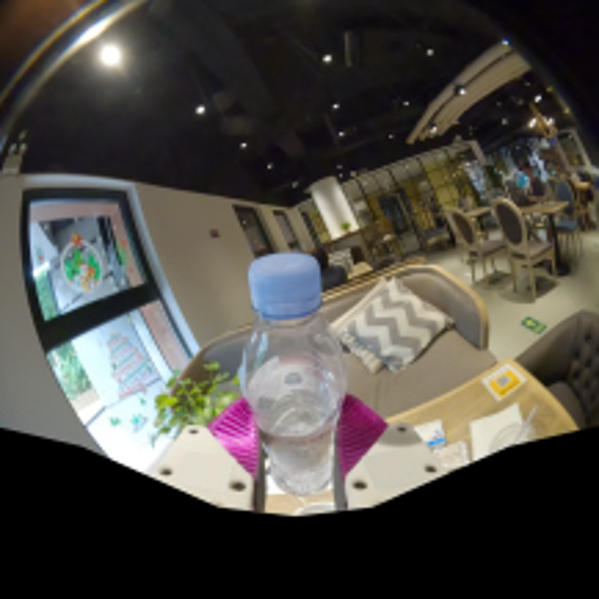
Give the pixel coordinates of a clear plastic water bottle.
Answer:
[293, 371]

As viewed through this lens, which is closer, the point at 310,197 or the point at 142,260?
the point at 142,260

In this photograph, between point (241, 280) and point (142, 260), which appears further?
point (241, 280)

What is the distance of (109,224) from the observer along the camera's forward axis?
1.39 m

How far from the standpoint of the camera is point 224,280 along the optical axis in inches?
101.60

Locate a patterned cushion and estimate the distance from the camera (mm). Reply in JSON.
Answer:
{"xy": [396, 321], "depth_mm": 1101}

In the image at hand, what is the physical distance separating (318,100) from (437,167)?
3810 mm

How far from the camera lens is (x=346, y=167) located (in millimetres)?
4989

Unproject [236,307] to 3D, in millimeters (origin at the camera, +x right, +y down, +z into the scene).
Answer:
(-697, 91, 2590)

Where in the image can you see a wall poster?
[89,260]

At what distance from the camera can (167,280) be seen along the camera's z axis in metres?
1.74

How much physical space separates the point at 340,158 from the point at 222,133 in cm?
306.2

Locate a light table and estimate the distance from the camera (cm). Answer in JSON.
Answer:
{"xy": [451, 409], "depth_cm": 42.6}

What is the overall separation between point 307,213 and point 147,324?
5043mm

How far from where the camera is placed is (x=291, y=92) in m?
2.12

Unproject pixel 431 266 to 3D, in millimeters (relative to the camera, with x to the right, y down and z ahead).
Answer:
(745, -184, 1202)

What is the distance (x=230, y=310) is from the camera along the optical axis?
8.085ft

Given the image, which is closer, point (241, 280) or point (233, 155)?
point (241, 280)

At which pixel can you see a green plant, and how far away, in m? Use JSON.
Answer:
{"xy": [189, 404], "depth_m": 0.493}

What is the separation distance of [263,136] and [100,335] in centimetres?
333.9

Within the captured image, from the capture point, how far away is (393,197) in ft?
16.79

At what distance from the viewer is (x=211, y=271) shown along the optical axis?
2.39 meters
